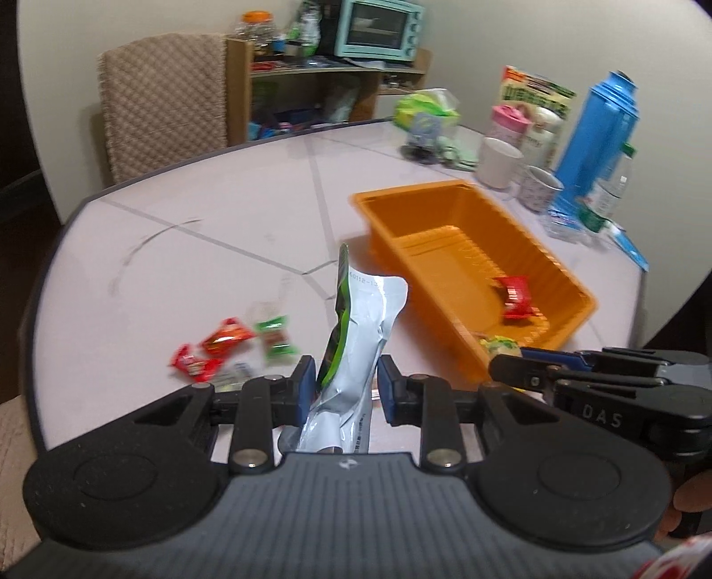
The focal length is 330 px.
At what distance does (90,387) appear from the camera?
0.783 feet

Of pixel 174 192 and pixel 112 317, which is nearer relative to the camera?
pixel 112 317

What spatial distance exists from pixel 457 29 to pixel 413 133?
983 millimetres

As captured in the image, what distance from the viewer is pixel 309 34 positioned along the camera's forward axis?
1.067m

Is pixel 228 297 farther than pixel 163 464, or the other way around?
pixel 228 297

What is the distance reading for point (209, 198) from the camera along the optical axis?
459 millimetres

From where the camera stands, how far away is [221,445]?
235 millimetres

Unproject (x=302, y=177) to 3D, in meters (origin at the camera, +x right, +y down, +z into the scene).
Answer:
(-0.074, -0.172, 0.529)

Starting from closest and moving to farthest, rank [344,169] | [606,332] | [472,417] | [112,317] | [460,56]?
1. [472,417]
2. [112,317]
3. [606,332]
4. [344,169]
5. [460,56]

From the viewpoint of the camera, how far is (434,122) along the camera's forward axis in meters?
0.599

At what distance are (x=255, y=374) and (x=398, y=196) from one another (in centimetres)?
27.6

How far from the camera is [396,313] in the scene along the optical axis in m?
0.173

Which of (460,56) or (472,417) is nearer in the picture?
(472,417)

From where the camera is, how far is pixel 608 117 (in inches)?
16.80

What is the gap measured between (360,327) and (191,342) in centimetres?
21.4

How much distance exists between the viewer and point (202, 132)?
1.006 meters

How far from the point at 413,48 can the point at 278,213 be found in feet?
4.329

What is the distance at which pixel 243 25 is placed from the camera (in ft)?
2.999

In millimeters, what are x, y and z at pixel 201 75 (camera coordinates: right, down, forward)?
(-488, -688, 872)

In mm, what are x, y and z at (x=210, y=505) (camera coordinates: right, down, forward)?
(-24, 39, 45)

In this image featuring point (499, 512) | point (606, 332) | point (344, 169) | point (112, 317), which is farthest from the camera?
point (344, 169)

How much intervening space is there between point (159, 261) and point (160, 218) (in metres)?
0.093

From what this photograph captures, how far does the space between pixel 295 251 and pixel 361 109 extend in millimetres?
1163
